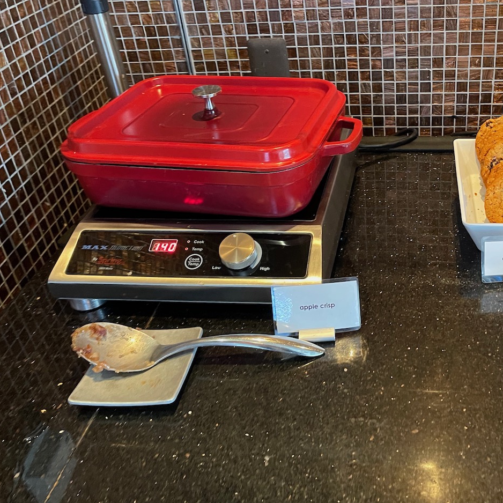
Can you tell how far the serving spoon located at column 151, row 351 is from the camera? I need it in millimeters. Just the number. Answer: 838
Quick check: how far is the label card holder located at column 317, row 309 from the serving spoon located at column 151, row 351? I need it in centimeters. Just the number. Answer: 19.0
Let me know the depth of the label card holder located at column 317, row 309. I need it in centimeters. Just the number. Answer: 85.5
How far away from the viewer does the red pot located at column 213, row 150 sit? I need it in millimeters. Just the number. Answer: 852
